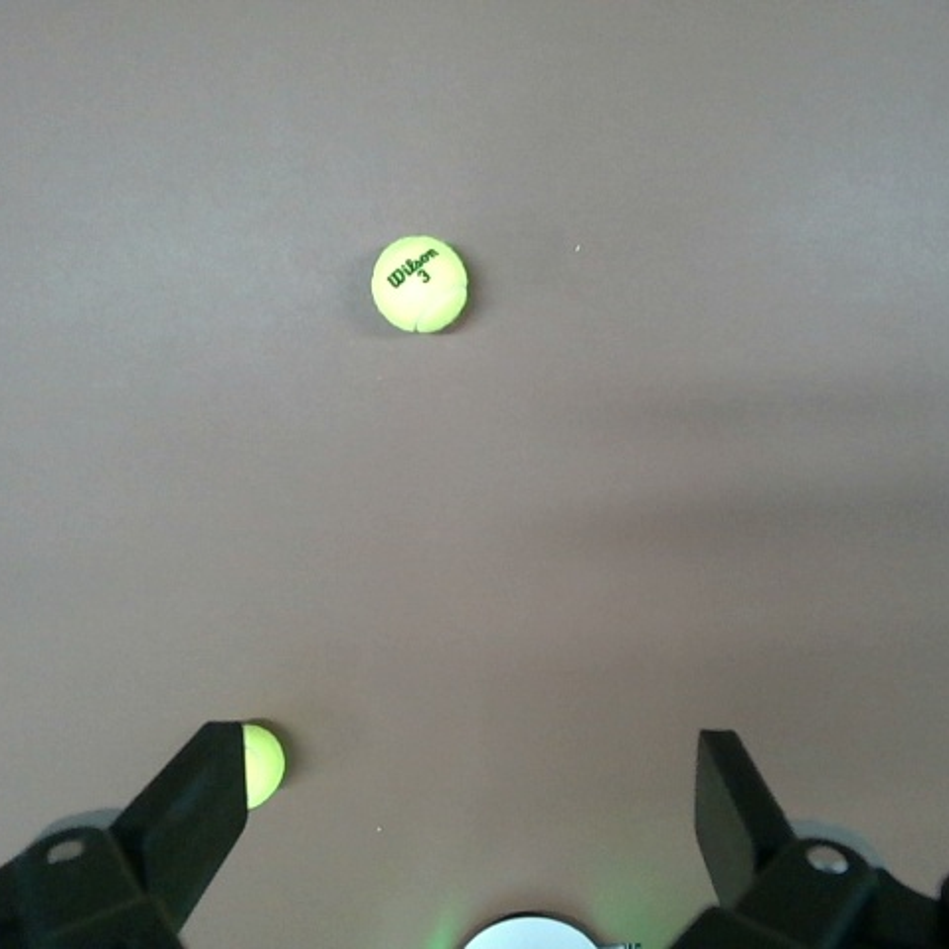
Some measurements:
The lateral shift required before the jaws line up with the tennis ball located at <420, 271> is six centimetres left.
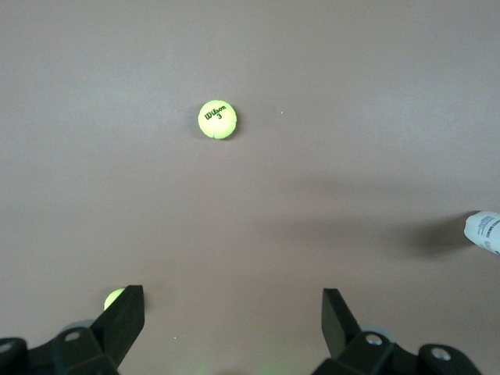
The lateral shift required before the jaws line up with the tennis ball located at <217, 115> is five centimetres left.
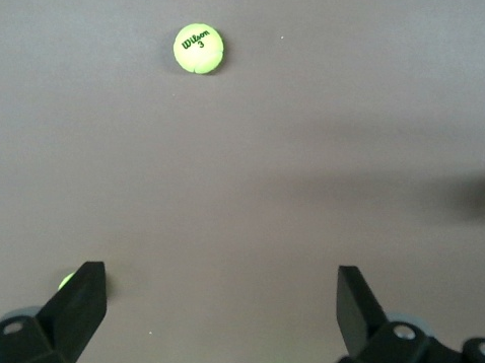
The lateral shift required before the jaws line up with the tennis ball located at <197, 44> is six centimetres left.
